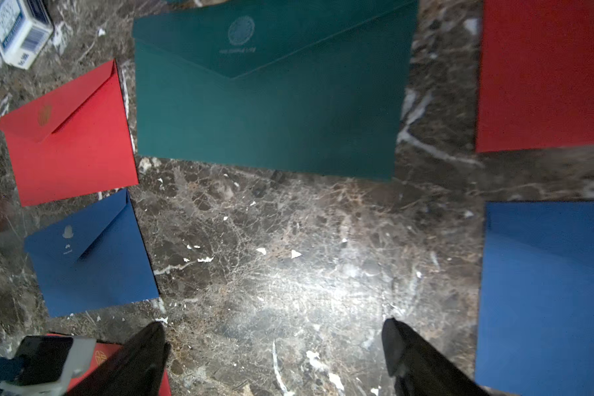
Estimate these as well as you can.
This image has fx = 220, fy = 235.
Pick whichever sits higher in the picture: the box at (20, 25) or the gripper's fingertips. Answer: the box at (20, 25)
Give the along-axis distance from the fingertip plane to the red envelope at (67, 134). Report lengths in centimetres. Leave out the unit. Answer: 18.8
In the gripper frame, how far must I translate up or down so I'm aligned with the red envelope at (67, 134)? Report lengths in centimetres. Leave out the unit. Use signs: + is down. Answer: -4.2
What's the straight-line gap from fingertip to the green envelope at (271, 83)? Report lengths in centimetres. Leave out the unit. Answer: 14.8
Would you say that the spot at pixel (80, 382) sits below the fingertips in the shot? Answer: yes
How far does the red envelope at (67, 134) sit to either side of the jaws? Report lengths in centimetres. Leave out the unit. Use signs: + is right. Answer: -23.3
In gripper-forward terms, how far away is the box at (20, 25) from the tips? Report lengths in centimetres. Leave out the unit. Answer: 20.3
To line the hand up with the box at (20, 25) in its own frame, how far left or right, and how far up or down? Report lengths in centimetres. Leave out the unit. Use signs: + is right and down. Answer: (-25.1, -13.7)
